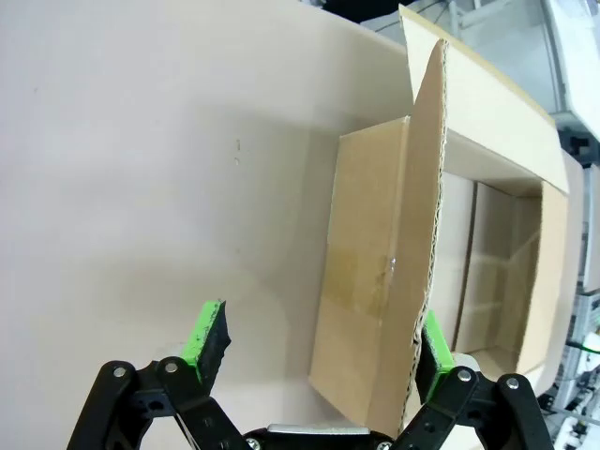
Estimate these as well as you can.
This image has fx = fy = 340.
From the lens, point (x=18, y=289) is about 210 millimeters away.
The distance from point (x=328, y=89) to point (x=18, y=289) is 347 millimeters.
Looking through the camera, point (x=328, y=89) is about 327 millimeters away.
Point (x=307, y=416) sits 336 millimeters from the camera.
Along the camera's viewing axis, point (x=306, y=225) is 323 millimeters out.
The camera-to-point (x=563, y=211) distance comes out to 380 millimeters.
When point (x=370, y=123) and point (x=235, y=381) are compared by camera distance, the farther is point (x=370, y=123).
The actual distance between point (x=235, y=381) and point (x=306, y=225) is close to 165 millimeters.
